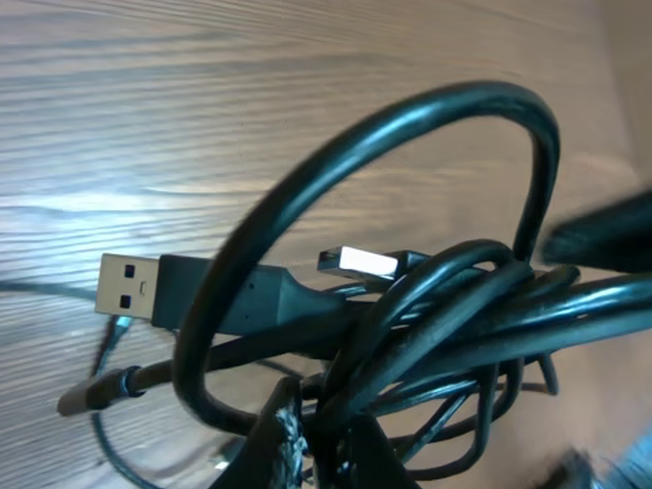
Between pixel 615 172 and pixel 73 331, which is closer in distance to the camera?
pixel 73 331

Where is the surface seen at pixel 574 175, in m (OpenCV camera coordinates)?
(0.368, -0.102, 0.653)

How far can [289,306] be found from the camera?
109 millimetres

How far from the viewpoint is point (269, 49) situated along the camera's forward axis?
37.2cm

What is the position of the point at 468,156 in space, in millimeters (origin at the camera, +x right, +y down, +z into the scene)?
(163, -101, 509)

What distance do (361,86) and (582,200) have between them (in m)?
0.426

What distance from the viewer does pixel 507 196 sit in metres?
0.542

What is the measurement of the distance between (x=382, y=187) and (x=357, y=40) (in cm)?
14.8

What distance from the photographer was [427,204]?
0.456 meters

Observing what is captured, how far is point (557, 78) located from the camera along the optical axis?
2.186 feet

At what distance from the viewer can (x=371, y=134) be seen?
0.075 metres

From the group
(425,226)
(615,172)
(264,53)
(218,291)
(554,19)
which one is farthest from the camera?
(615,172)

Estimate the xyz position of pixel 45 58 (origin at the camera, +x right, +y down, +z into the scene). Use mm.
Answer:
(-174, -116, 273)

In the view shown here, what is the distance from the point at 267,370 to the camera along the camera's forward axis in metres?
0.328

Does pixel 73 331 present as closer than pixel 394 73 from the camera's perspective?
Yes

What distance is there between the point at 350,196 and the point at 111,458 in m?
0.265

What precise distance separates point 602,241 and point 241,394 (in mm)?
251

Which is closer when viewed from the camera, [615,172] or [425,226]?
[425,226]

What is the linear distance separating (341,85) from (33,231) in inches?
10.94

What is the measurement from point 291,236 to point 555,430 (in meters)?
0.420

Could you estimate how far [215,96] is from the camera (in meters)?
0.336

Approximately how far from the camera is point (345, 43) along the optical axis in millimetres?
423

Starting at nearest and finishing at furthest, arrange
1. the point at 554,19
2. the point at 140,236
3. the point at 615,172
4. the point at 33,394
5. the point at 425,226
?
1. the point at 33,394
2. the point at 140,236
3. the point at 425,226
4. the point at 554,19
5. the point at 615,172
